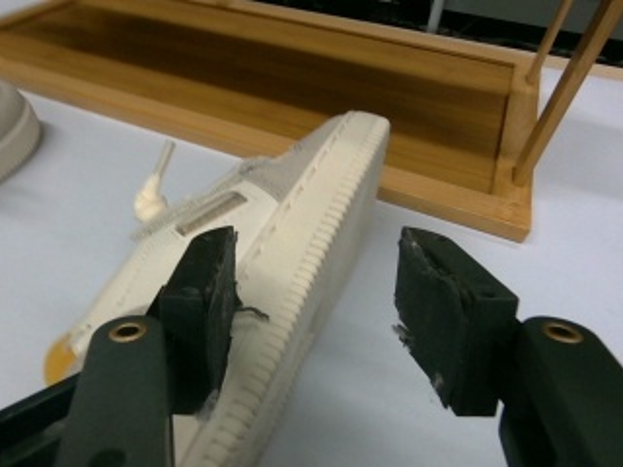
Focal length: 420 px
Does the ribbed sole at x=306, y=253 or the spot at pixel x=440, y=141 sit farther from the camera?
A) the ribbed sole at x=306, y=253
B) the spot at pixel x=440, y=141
B) the spot at pixel x=440, y=141
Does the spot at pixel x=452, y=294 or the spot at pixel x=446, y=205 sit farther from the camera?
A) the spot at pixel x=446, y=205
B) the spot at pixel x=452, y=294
A) the spot at pixel x=446, y=205
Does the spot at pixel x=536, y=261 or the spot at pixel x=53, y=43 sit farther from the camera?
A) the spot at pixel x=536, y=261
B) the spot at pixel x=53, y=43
B) the spot at pixel x=53, y=43
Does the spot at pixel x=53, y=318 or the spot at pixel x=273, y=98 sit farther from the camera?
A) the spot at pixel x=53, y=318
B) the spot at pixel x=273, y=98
B) the spot at pixel x=273, y=98
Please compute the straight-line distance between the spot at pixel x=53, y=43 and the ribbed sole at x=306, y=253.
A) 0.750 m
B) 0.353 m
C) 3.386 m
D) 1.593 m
B) 0.353 m
